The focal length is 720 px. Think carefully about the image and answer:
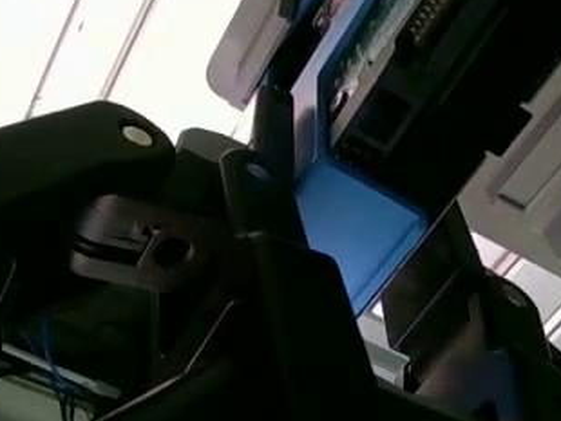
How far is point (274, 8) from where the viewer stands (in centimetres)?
24.3

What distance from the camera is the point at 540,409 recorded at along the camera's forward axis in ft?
0.287

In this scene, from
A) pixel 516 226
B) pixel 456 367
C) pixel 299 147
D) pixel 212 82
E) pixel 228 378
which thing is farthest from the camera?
pixel 516 226

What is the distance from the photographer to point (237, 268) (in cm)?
9.2

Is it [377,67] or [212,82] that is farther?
[212,82]

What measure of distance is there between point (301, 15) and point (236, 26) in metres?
0.029

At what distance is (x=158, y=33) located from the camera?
0.262 m

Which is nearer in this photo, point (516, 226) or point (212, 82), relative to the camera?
point (212, 82)

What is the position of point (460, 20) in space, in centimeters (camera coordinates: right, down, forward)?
(2.7, -2.8, 10.6)

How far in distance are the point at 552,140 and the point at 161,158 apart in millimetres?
196

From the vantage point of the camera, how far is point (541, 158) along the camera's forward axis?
266mm

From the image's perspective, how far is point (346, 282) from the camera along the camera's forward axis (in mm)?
126

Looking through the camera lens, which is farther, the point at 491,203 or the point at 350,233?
the point at 491,203

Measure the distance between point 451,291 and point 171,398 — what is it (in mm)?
65

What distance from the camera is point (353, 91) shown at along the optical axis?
4.73 inches

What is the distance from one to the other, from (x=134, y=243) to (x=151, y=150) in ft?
0.045

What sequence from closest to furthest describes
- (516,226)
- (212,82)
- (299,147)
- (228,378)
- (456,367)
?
(228,378), (456,367), (299,147), (212,82), (516,226)

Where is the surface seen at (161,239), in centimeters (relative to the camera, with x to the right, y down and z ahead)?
(-1.7, 0.4, 10.2)

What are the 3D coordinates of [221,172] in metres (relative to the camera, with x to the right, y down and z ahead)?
(-0.009, -0.006, 0.112)

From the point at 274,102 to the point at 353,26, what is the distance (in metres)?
0.021

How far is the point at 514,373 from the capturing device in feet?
0.308

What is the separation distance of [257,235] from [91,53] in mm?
196

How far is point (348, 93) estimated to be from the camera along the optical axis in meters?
0.123
